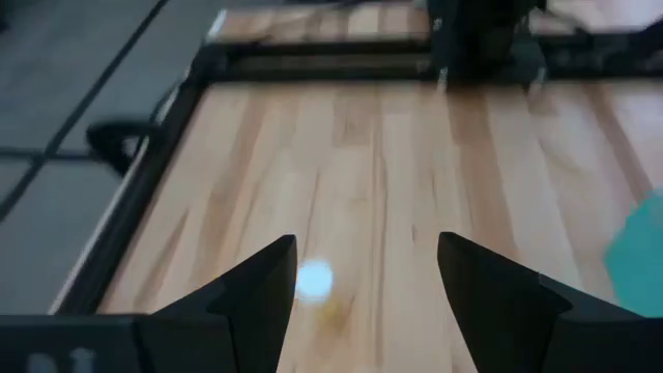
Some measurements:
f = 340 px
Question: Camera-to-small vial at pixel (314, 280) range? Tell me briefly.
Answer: Close to 0.285 m.

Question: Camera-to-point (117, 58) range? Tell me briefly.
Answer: Close to 2.102 m.

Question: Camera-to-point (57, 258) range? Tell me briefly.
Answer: Close to 1.292 m.

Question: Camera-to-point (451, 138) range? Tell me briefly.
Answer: Close to 0.362 m.

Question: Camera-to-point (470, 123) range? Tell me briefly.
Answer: Close to 0.371 m.

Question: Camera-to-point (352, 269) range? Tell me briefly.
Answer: Close to 0.287 m.

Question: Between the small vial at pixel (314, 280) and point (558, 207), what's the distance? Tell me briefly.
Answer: Straight line: 0.229 m.

